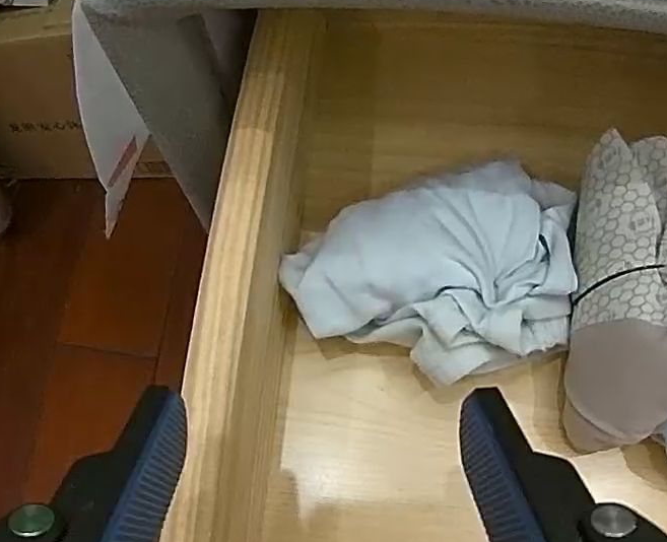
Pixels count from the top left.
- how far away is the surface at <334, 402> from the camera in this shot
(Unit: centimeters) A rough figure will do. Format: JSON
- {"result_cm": 23}
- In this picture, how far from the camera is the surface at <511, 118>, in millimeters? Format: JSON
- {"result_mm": 273}
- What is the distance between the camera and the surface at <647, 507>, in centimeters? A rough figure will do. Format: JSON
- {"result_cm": 21}
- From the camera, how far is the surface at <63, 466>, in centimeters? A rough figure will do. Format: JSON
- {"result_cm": 54}
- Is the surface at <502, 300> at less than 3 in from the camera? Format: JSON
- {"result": false}
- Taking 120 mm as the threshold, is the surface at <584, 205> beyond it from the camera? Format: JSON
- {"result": true}
